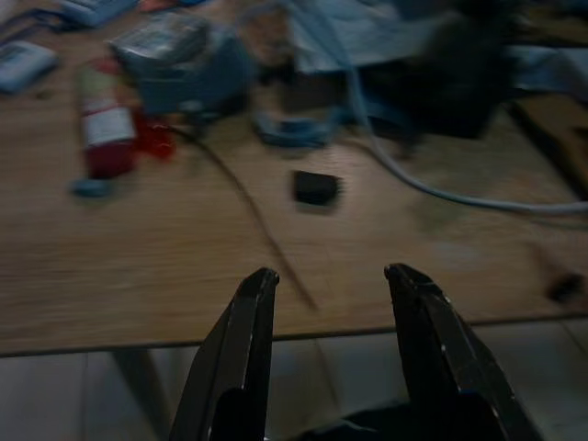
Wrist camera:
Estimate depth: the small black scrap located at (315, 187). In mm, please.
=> 237
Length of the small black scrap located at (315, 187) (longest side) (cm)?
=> 3.1
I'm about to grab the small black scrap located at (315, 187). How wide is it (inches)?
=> 0.8
